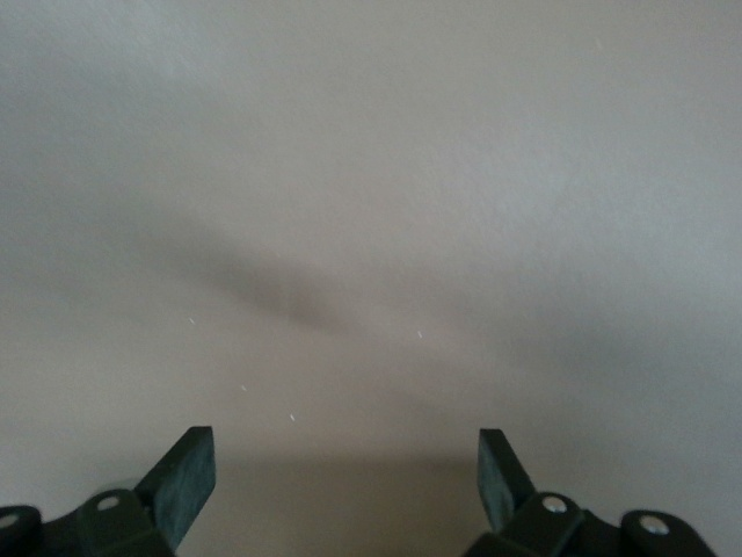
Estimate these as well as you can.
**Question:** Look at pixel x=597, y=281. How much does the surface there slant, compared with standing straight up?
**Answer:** 90°

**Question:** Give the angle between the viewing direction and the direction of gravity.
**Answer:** 15°

